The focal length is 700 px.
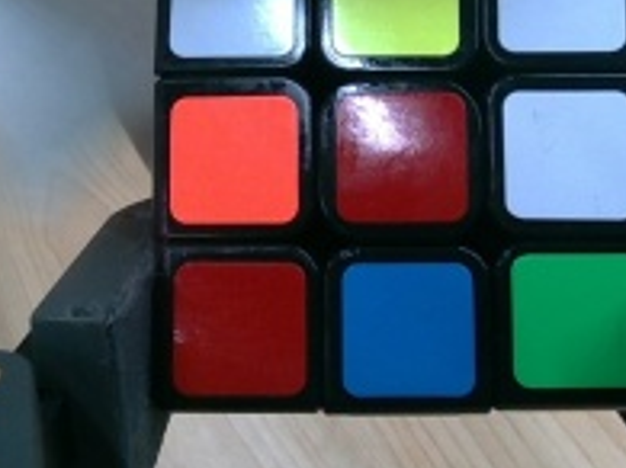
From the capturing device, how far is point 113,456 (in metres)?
0.072

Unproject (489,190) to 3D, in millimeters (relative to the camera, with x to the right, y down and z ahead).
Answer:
(20, -5, 80)

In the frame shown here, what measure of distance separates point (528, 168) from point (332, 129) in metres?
0.023

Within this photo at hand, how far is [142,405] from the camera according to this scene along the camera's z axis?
78 millimetres

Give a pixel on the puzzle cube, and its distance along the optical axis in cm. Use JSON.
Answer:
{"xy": [396, 161], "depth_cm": 8.0}

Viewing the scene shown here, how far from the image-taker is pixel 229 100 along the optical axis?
0.263ft

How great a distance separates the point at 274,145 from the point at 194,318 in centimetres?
2.2

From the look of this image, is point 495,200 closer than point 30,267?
Yes

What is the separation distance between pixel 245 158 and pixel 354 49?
0.059 ft

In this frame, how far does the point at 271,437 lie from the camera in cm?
18.7

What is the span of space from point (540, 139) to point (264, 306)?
0.037 meters

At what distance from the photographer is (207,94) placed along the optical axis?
8.0 centimetres

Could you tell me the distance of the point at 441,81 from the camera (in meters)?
0.080

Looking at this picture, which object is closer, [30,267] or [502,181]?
[502,181]

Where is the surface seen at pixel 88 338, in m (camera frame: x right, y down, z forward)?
(-0.021, 0.010, 0.068)

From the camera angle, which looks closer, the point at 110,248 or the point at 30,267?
the point at 110,248

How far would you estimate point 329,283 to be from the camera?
0.263 ft

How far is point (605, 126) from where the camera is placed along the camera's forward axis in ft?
0.259
